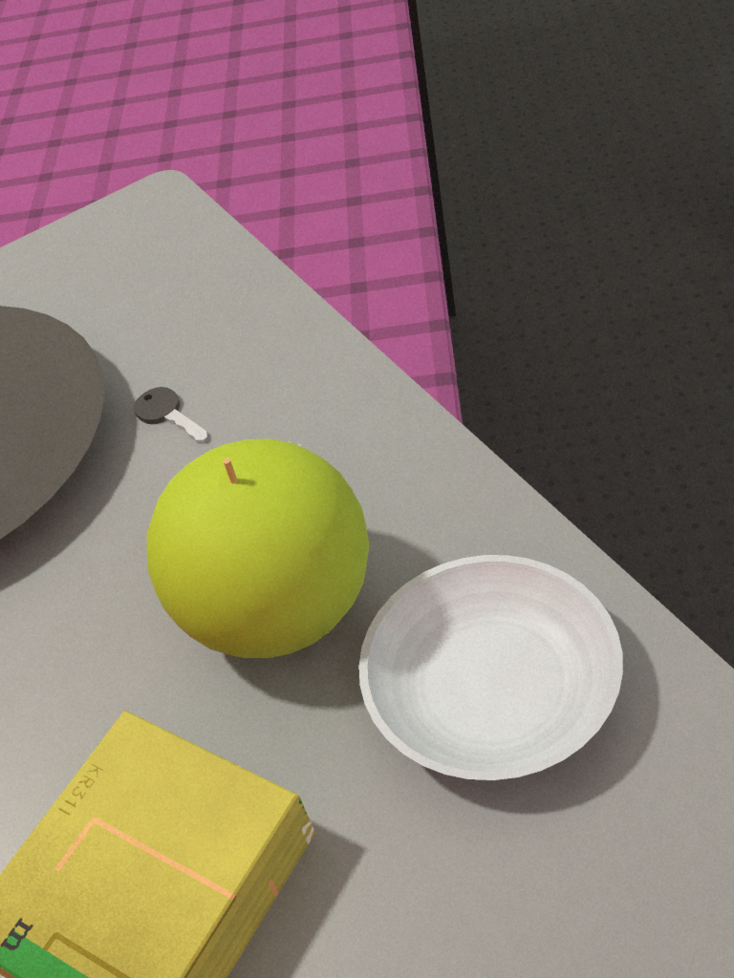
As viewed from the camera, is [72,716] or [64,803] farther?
[72,716]

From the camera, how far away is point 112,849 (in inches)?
13.94

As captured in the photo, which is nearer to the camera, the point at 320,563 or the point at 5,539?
the point at 320,563

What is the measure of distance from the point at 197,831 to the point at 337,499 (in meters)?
0.12

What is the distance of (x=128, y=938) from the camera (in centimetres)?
33.5

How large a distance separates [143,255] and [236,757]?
31.1cm

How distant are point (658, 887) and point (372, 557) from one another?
0.16 meters

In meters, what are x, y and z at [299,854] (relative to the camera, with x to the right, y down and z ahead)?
(-0.022, 0.119, 0.371)

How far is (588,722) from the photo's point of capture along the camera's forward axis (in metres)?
0.37

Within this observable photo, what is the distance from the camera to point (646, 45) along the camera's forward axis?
2.44 metres

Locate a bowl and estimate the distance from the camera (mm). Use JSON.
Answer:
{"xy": [490, 667], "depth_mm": 405}

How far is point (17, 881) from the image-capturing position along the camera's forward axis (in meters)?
0.35

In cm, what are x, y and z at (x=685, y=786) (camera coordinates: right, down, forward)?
(10.3, 9.6, 36.9)

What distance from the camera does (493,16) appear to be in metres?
2.63

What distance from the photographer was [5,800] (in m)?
0.41

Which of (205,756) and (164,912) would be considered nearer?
(164,912)

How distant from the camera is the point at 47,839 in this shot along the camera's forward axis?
1.180ft

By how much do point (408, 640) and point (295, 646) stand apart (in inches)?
1.66
